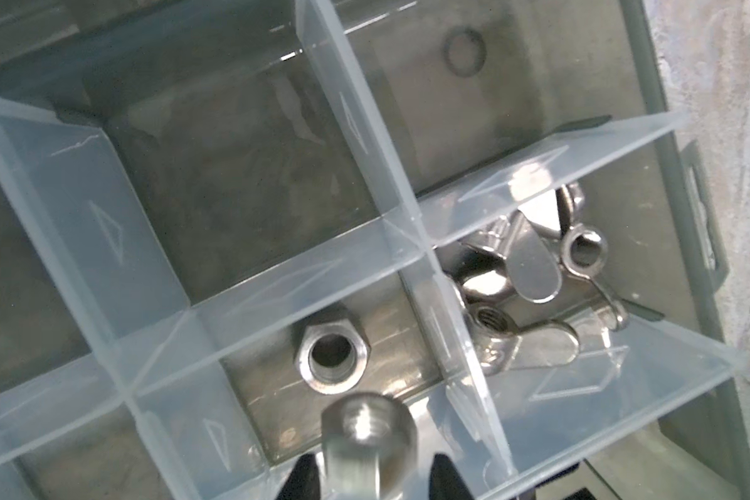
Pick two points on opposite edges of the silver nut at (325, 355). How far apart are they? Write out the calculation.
Actual span ~ 2.5 cm
Edge pixels: (296, 355), (368, 355)
Apparent span = 368 - 296 = 72 px
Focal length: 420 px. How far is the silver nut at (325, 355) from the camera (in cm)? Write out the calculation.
Depth = focal length * actual span / apparent span = 420 * 2.5 / 72 = 14.6 cm
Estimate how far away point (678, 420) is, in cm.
15.6
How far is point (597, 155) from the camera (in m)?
0.107
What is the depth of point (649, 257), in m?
0.136
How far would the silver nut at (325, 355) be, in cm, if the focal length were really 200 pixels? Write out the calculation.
Depth = focal length * actual span / apparent span = 200 * 2.5 / 72 = 6.9 cm
